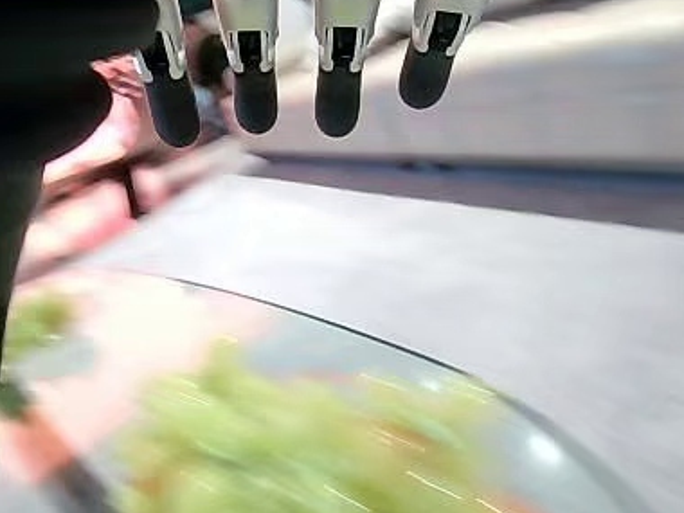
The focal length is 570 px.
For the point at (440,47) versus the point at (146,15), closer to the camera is the point at (146,15).
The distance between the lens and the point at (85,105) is 63 mm.
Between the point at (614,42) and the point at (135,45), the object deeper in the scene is the point at (614,42).
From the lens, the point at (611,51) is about 1060 mm away.
